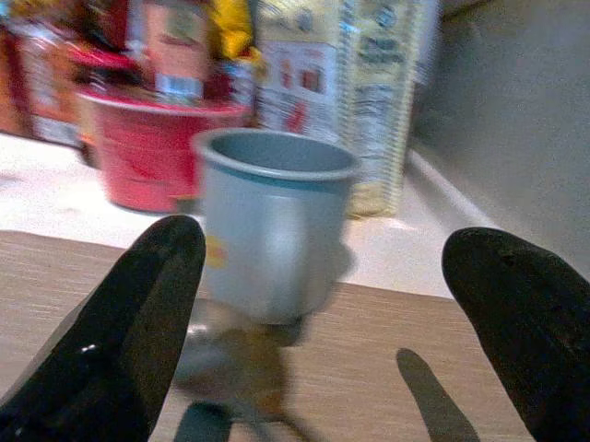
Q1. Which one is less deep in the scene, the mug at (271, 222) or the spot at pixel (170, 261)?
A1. the spot at pixel (170, 261)

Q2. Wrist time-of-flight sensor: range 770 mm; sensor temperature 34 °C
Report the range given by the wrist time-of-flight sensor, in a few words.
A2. 770 mm

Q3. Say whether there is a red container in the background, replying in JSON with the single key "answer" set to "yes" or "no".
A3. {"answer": "yes"}

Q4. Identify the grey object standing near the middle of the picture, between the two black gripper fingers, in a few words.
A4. A grey mug

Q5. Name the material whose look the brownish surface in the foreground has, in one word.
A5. Wood

